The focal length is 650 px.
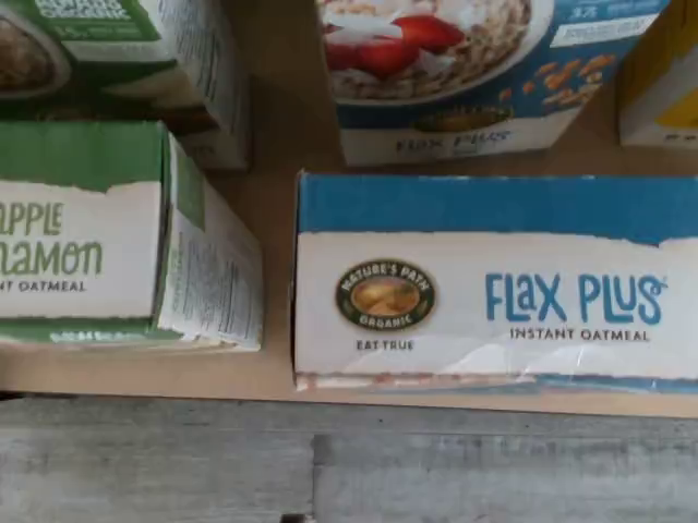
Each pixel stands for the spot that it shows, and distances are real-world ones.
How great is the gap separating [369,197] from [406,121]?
0.137 metres

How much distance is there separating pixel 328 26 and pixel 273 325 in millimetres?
203

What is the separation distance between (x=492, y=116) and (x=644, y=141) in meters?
0.122

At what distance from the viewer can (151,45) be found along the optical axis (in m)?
0.246

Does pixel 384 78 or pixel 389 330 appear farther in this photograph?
pixel 384 78

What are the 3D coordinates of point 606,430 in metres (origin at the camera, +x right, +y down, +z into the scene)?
(0.173, 0.110, 0.462)

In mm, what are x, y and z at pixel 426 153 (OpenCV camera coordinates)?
(39, -69, 377)

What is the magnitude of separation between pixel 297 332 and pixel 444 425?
0.297 metres

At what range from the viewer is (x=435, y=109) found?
310 millimetres

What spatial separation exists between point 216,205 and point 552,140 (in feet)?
0.682

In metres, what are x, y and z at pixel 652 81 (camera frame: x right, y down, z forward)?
(0.159, -0.104, 0.357)

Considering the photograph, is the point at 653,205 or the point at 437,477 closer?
the point at 653,205

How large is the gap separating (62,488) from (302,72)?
33.2 cm

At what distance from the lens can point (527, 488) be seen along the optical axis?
458mm

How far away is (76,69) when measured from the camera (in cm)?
26.2

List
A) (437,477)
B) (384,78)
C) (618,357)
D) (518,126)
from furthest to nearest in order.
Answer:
(437,477)
(518,126)
(384,78)
(618,357)

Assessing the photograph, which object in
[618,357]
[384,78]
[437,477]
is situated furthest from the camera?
[437,477]

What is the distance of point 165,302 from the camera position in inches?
7.91

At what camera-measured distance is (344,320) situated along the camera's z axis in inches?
7.55

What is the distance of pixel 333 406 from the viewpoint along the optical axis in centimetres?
46.7

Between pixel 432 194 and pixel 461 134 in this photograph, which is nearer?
pixel 432 194

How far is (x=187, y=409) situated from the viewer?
47.0cm

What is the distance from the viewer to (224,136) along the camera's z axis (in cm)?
34.4
